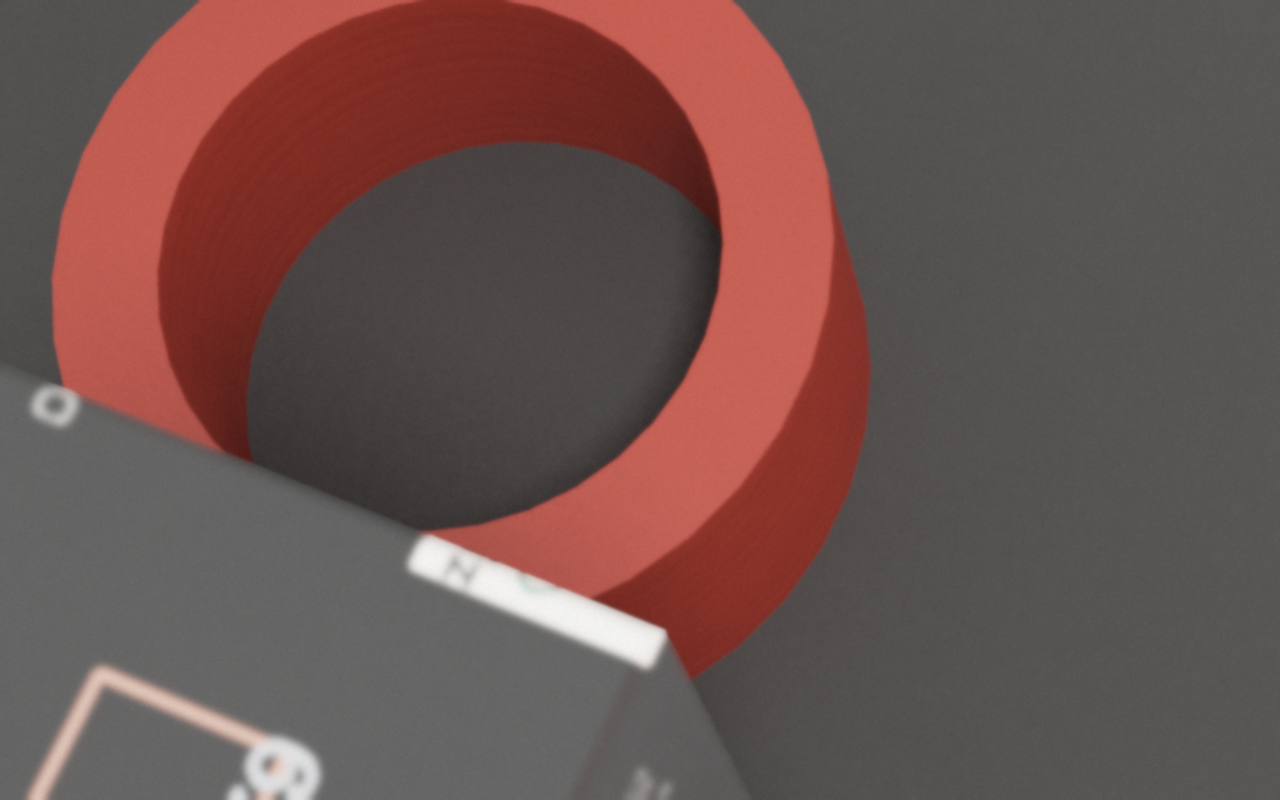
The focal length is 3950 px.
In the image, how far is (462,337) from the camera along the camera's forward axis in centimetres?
56.7

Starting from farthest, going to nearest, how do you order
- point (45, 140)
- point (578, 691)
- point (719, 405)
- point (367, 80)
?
point (45, 140), point (367, 80), point (719, 405), point (578, 691)

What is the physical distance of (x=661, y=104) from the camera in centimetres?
53.5

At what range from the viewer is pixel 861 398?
547 mm

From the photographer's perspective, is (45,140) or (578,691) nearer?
(578,691)

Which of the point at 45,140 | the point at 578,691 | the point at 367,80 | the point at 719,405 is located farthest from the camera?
the point at 45,140

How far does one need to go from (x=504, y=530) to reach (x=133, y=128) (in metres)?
0.079

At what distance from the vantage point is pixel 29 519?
0.260 m

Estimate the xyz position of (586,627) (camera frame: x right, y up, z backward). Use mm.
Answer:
(-3, -14, -251)

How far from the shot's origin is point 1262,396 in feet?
1.790

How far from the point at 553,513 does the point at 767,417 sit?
0.098 feet

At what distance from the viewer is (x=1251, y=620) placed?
535mm

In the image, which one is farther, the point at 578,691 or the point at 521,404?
the point at 521,404

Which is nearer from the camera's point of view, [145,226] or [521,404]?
[145,226]

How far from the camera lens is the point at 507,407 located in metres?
0.562

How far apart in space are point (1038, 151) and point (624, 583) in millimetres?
105

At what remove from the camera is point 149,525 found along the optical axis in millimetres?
258

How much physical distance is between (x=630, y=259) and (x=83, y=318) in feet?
0.279

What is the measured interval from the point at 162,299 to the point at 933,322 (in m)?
0.110

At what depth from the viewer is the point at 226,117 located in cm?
53.4

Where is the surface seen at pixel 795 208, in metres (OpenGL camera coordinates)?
(0.020, 0.025, -0.514)

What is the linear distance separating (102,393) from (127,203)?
0.027 m

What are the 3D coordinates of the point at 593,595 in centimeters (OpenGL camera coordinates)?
(-0.6, -2.5, -50.0)
